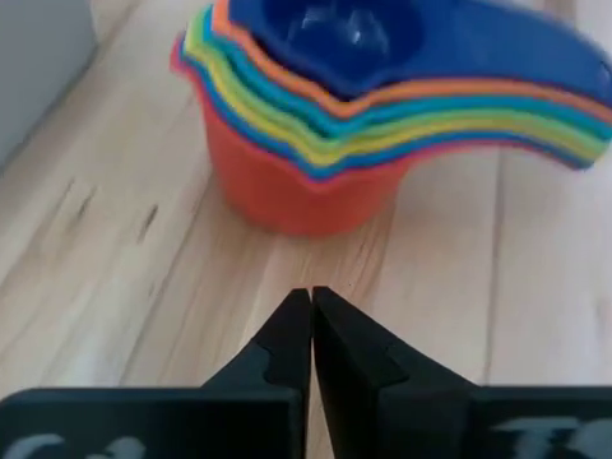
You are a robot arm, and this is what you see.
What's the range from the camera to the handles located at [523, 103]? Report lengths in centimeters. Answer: 12.7 cm.
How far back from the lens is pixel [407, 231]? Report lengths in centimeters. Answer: 17.5 cm.
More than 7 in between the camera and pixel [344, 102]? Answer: No.
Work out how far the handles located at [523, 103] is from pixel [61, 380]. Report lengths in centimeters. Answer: 16.7 cm.
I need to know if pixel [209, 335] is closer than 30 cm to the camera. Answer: Yes.
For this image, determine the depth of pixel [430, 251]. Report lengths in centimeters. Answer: 17.2 cm.
